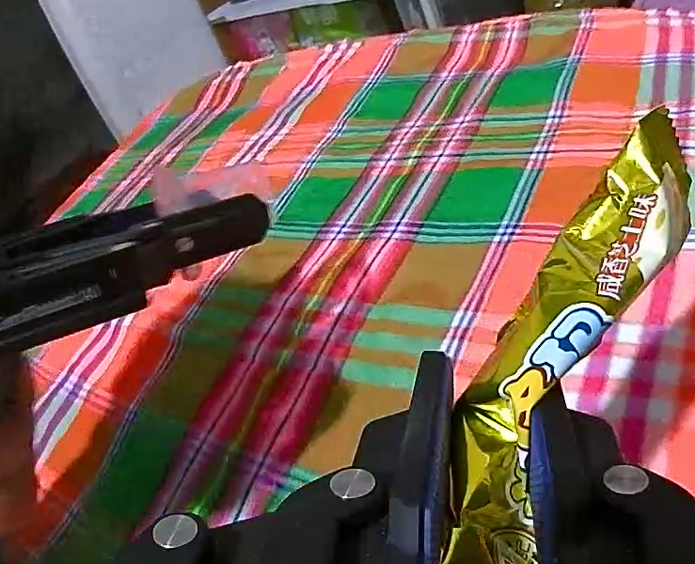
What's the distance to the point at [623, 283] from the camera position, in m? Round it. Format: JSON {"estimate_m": 0.11}
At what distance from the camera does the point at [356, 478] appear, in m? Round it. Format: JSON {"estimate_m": 0.08}
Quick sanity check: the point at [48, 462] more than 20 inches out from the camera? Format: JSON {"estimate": false}
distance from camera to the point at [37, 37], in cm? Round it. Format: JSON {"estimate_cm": 224}
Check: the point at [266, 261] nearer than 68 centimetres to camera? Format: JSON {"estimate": true}
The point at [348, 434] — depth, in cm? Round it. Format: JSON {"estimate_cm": 22}
